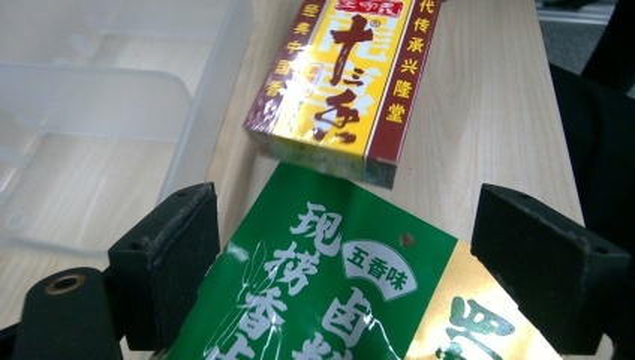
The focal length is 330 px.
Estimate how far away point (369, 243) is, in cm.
16.9
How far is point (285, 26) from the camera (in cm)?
26.8
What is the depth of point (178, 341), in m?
0.154
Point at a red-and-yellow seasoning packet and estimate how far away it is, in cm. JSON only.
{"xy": [330, 116], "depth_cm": 11.7}
